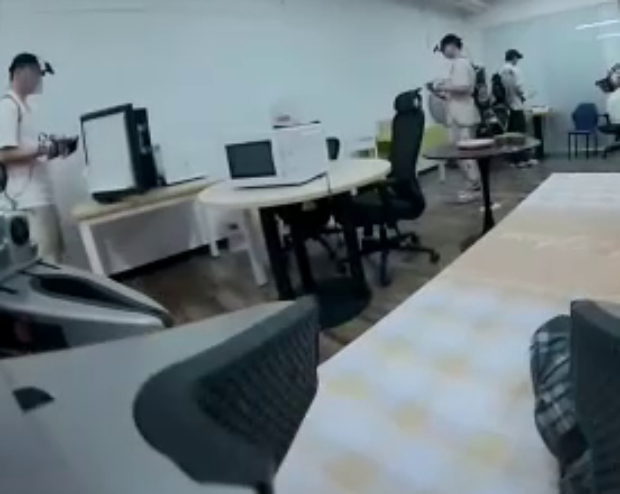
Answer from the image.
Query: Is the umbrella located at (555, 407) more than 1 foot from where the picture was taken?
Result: no
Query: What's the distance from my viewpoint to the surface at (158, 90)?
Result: 10.0 feet
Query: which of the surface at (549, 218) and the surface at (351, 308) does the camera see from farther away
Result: the surface at (351, 308)
